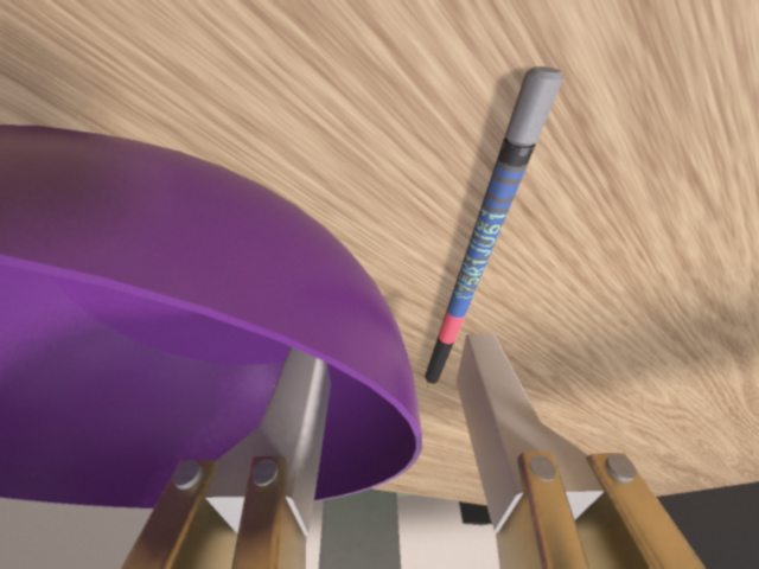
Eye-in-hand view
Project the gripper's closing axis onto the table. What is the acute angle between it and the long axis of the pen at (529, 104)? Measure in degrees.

86°

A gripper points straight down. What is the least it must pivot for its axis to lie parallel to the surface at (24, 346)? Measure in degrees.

32°

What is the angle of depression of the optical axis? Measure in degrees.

44°

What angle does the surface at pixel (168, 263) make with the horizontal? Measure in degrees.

89°

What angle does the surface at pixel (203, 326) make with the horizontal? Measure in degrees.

0°

